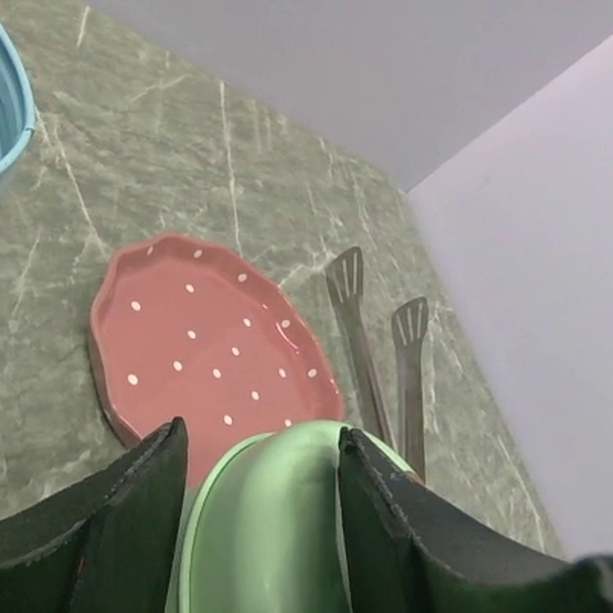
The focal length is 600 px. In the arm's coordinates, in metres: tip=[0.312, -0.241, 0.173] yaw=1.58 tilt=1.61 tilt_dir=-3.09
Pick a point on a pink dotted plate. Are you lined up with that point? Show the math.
Pink dotted plate: pixel (200, 340)
Going straight down, the gripper lands at: (225, 459)
Error right in the image ≈ 0.066 m, ignoring height (the point only appears left of the landing spot because of the viewpoint)
Error up in the image ≈ 0.181 m
Image right, in the arm's axes = (cos(yaw), sin(yaw)) = (cos(1.58), sin(1.58)) = (-0.009, 1.000)
Image up, in the arm's axes = (-sin(yaw), cos(yaw)) = (-1.000, -0.009)
Move = error right * image right + error up * image up = 0.066 * (-0.009, 1.000) + 0.181 * (-1.000, -0.009) = (-0.182, 0.064) m
New position = tip + move = (0.312, -0.241) + (-0.182, 0.064) = (0.130, -0.177) m
Distance to move = sqrt((-0.182)^2 + 0.064^2) = 0.193 m
Lined up (within 0.02 m)? 0.193 >= 0.02, so no
